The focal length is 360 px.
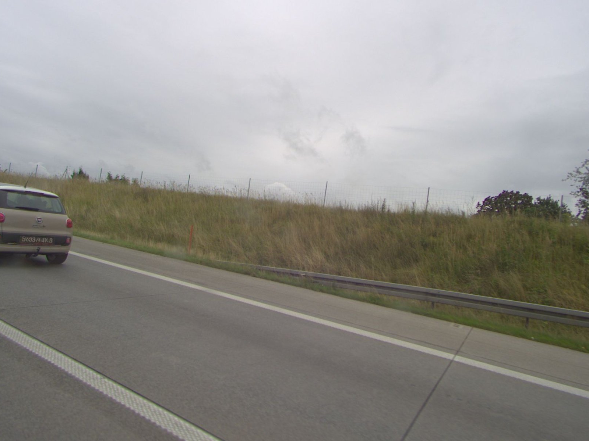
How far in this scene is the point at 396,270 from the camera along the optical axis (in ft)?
43.2

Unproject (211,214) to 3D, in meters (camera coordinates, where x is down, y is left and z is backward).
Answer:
(-0.31, 4.71, -20.74)

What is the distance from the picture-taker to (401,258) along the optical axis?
14210mm

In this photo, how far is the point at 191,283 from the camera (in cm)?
824

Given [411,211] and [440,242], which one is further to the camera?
[411,211]

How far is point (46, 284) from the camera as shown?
251 inches

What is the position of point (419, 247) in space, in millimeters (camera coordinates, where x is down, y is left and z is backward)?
(1022, -4928, -14213)

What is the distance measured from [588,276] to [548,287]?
1.73 m

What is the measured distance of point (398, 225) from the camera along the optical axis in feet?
52.3

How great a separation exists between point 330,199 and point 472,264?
27.0 ft

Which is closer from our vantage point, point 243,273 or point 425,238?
point 243,273

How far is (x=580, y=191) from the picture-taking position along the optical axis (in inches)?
1316

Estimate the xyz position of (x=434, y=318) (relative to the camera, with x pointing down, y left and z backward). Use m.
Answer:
(2.10, -3.13, -8.02)

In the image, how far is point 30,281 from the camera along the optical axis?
6.46 metres

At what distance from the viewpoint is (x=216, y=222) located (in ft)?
63.5

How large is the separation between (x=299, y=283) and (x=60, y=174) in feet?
102

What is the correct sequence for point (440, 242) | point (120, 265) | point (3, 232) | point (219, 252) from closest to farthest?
point (3, 232)
point (120, 265)
point (440, 242)
point (219, 252)

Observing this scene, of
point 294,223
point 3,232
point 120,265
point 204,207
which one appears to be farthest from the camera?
point 204,207

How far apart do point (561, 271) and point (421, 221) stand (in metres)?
5.02

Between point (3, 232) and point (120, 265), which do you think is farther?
point (120, 265)

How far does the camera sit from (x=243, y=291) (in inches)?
324

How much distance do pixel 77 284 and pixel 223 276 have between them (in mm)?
3922

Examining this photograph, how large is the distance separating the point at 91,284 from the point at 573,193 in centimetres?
4085
